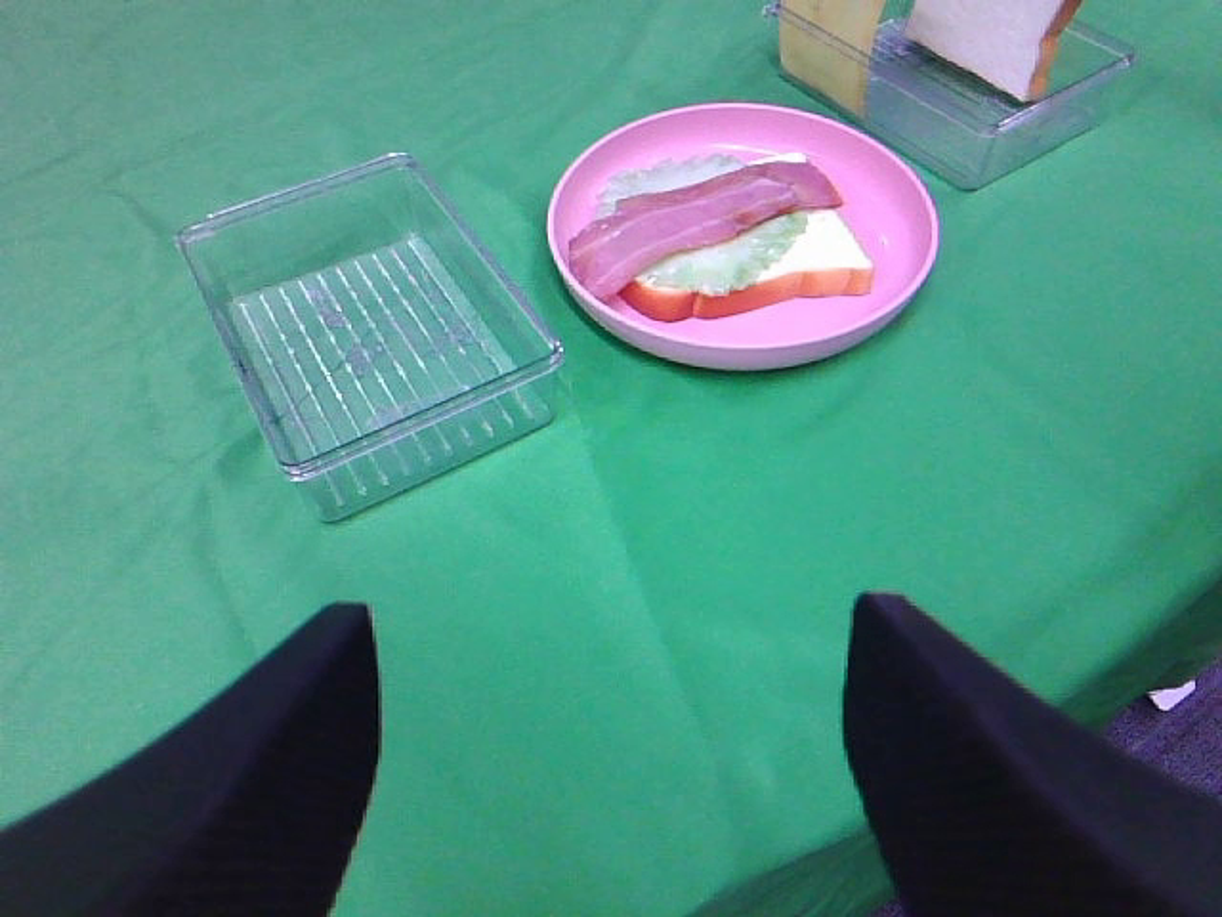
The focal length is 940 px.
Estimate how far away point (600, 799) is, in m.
0.346
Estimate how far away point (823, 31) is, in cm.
60.2
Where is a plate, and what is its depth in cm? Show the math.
Position in the image: (888, 211)
Edges: (548, 236), (938, 236)
Apparent size = 938 - 548 = 390 px
Real size ≈ 20.7 cm
Depth = focal length × real size / apparent size = 940 × 20.7 / 390 = 49.9 cm
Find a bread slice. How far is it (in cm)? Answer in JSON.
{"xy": [1003, 42], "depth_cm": 61.6}
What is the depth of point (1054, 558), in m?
0.406
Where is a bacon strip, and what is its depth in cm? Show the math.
Position in the image: (652, 228)
Edges: (569, 265), (818, 168)
Apparent size = √((818 - 569)² + (265 - 168)²) = 267 px
Real size ≈ 15.8 cm
Depth = focal length × real size / apparent size = 940 × 15.8 / 267 = 55.6 cm
